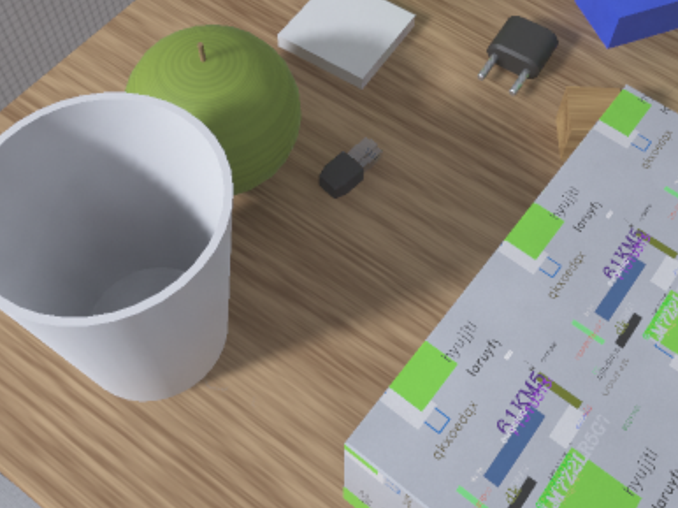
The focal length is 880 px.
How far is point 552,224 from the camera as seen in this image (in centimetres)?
33.5

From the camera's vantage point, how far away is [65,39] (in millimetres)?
817

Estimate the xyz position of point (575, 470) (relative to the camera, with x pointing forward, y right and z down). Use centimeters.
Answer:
(29.3, 7.8, 7.0)

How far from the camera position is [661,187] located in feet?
1.12

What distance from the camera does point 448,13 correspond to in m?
0.49

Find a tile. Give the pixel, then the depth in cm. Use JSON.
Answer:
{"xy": [346, 32], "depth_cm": 46.9}

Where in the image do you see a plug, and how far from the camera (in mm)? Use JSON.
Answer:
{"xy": [520, 50], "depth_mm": 455}

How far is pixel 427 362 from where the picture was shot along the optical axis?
0.31 metres

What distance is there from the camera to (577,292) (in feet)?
1.06

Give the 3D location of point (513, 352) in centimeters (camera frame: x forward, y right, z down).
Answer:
(31.2, 6.2, 3.4)

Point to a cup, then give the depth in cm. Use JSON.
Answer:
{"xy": [106, 238], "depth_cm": 38.3}

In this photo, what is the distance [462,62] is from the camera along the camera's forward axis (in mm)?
471

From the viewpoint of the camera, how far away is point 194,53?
0.38m
